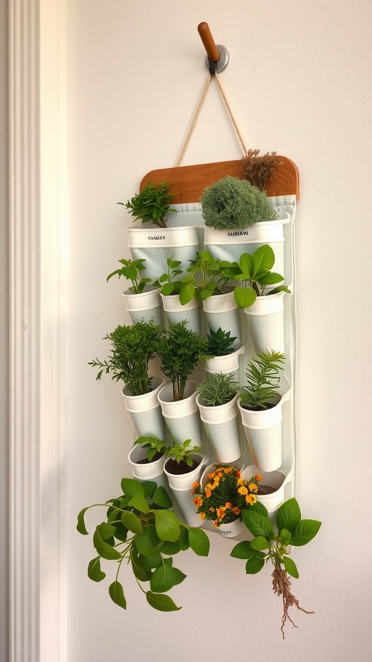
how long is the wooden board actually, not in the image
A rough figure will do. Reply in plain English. Best guess, 0.3 m.
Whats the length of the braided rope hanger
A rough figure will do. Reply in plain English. 0.2 m end to end.
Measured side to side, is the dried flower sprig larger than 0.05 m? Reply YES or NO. YES.
